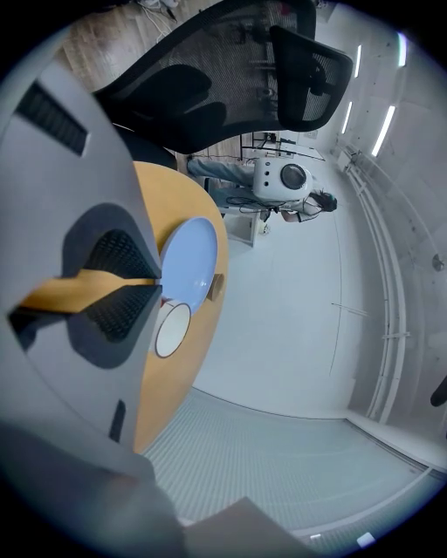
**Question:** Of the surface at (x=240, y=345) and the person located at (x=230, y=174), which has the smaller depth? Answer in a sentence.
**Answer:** The person located at (x=230, y=174) is closer.

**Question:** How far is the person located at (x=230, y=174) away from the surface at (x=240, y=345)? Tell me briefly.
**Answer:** approx 175cm

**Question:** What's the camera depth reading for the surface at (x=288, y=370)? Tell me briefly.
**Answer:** 120cm or so.

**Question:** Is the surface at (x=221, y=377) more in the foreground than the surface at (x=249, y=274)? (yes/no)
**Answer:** Yes.

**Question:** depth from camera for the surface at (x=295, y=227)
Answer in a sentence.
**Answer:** It's 191cm away.

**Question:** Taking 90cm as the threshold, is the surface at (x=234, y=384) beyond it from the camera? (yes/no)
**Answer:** Yes.

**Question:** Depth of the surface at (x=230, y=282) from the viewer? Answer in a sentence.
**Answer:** The camera is 165cm from the surface at (x=230, y=282).

